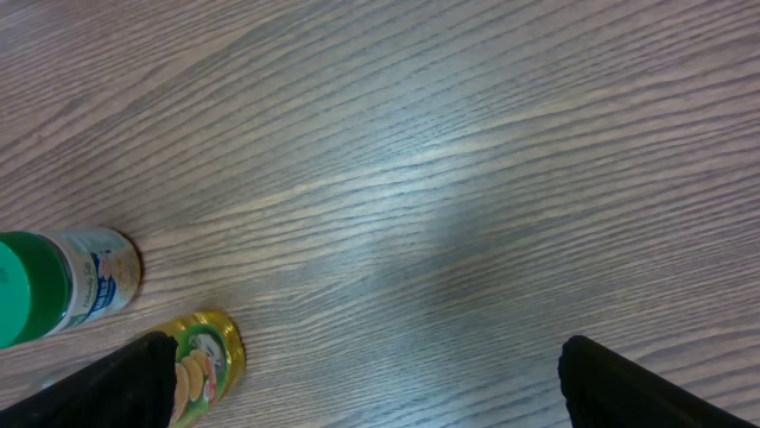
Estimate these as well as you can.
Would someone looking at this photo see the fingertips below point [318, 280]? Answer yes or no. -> Yes
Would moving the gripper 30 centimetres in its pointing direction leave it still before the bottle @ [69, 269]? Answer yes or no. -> No
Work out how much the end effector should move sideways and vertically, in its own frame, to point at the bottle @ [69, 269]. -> Left: 18.5 centimetres, down: 5.5 centimetres
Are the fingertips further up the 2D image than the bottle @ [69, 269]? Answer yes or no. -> No
